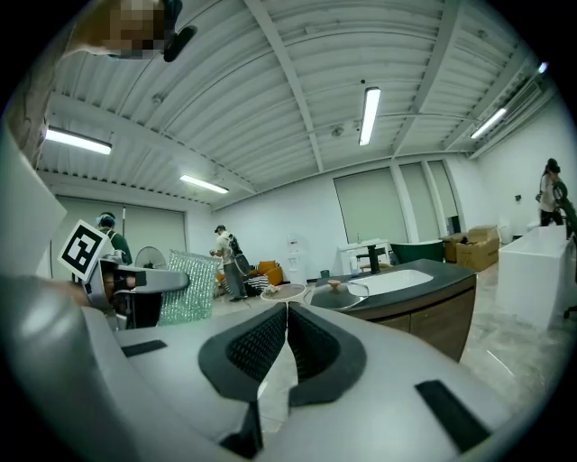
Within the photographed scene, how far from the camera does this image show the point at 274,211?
3.68 metres

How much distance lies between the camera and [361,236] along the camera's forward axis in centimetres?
304.4

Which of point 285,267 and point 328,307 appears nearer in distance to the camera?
point 328,307

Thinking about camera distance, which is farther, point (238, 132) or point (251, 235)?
point (251, 235)

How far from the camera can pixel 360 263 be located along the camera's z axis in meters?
2.55

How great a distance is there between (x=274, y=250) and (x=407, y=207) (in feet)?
11.65

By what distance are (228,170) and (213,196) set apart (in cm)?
151.5

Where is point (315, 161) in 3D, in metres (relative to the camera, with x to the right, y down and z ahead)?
(0.599, -1.777, 2.911)

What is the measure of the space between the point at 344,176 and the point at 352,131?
4.148 ft

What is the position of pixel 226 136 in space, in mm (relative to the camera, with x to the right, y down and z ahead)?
(-982, -1563, 1722)

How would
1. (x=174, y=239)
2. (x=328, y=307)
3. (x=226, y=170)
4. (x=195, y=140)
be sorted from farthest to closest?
(x=174, y=239) → (x=226, y=170) → (x=195, y=140) → (x=328, y=307)

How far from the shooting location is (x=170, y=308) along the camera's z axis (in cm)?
13.2

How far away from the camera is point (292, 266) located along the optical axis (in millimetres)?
3116

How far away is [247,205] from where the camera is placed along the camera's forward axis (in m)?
3.96

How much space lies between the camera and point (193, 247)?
3.55 meters

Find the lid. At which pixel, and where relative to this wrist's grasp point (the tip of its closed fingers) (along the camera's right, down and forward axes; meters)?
(341, 291), offset (0.259, 0.216, 0.504)

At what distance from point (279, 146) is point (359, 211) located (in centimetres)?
233.0

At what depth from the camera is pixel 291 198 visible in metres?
3.54
